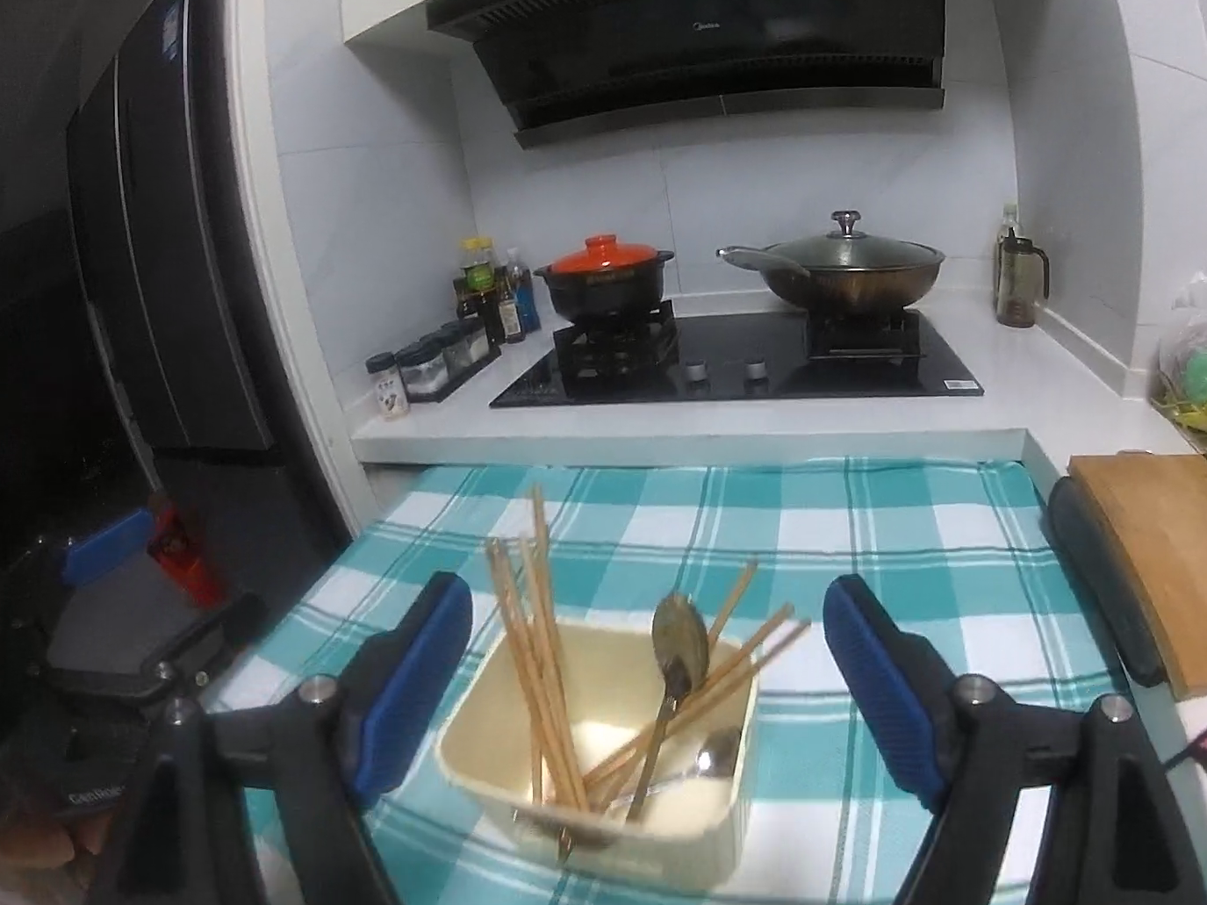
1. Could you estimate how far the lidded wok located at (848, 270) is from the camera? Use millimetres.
698
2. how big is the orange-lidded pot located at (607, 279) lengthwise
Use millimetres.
210
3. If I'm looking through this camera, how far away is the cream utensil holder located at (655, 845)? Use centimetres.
19.7
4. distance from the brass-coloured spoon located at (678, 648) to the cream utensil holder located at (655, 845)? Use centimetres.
10.4
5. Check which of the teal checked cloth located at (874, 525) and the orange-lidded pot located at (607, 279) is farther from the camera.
orange-lidded pot
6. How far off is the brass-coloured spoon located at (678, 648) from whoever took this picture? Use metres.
0.257
